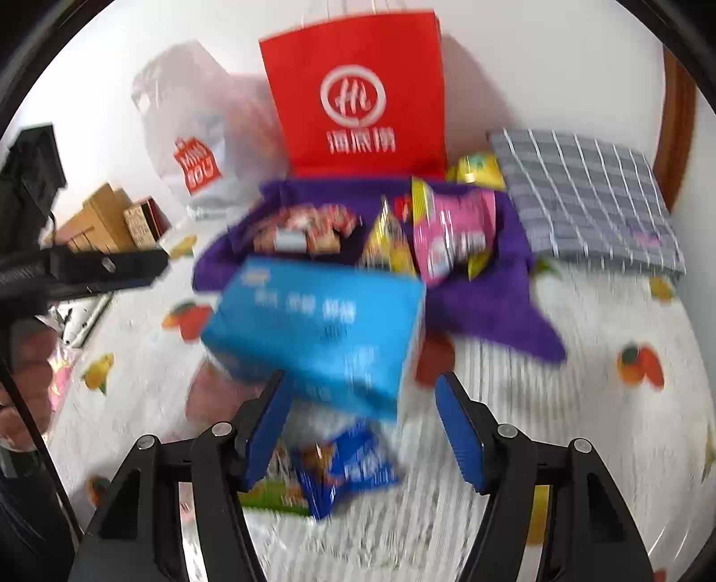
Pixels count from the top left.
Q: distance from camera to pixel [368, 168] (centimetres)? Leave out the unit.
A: 35.3
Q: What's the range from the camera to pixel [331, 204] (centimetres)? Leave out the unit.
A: 37.3
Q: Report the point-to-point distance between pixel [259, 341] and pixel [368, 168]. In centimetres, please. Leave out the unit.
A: 29.3
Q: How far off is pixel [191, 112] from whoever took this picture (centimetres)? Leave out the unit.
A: 26.2
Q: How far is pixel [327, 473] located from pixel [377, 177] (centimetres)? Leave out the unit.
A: 34.8
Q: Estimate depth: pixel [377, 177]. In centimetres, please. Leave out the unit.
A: 35.1
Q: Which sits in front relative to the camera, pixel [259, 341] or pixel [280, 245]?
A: pixel [259, 341]
